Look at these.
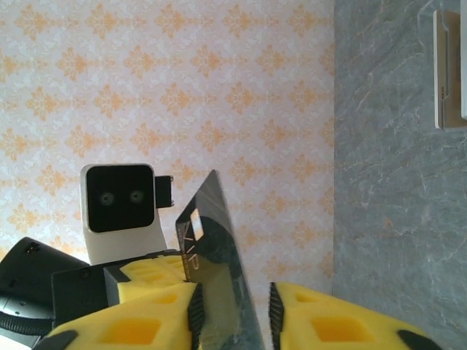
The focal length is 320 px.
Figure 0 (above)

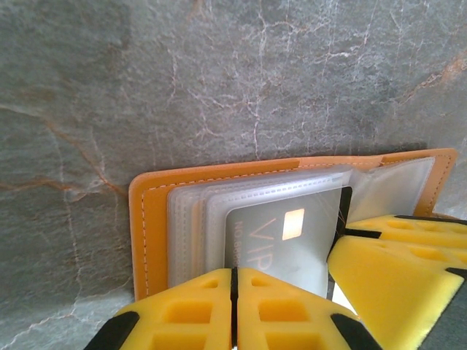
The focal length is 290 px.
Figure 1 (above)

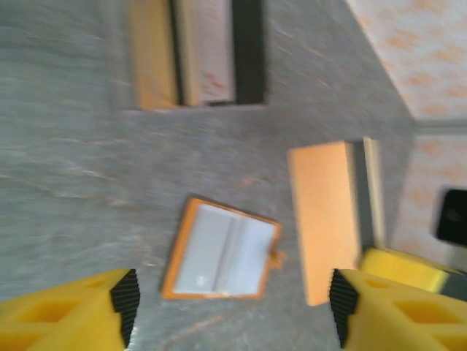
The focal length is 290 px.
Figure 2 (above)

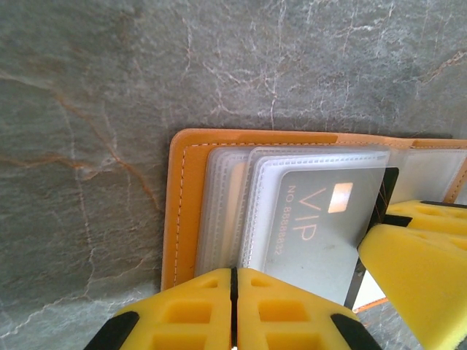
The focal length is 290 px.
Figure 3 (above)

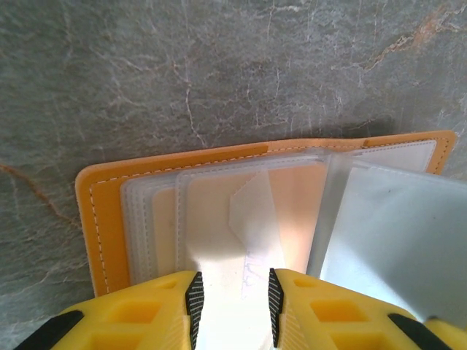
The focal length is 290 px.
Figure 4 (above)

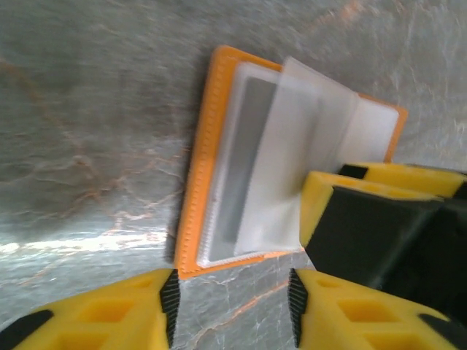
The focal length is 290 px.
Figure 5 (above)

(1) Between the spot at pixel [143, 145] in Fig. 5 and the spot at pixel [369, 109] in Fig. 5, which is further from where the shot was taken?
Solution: the spot at pixel [369, 109] in Fig. 5
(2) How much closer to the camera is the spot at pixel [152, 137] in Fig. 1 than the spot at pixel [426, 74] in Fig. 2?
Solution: 540 mm
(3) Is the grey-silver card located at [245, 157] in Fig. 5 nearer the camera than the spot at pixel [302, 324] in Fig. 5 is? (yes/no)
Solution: no
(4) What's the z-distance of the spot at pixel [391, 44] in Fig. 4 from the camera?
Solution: about 110 mm
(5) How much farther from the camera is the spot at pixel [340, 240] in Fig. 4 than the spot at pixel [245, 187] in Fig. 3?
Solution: 28 mm
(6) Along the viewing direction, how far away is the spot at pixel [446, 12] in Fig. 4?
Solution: about 119 mm
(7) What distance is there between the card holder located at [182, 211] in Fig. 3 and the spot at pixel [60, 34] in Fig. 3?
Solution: about 51 mm
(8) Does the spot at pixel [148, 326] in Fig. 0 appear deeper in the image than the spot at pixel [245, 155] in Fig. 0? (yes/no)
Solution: no
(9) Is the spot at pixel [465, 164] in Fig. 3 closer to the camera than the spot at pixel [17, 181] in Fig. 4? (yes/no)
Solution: no
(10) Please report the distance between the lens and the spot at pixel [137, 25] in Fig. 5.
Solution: about 98 mm
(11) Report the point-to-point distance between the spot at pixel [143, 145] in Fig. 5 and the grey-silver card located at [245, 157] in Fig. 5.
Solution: about 45 mm
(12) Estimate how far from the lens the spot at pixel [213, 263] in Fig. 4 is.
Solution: about 96 mm
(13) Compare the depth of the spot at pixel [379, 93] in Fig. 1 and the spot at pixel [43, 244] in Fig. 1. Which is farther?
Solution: the spot at pixel [379, 93] in Fig. 1
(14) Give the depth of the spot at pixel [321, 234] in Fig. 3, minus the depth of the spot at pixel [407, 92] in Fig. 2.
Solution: -586 mm
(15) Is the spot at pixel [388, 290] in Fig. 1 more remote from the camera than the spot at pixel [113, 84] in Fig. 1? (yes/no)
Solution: yes
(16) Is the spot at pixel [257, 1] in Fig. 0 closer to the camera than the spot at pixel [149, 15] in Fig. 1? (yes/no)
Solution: no
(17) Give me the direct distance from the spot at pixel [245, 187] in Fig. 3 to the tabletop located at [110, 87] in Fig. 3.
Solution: about 44 mm
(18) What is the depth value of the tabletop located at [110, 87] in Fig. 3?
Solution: about 65 mm
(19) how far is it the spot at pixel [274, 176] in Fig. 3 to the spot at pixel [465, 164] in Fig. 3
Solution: about 125 mm
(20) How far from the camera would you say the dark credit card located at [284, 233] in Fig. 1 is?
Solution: about 99 mm
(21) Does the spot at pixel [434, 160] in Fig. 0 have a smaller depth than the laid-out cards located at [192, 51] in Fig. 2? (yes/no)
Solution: no
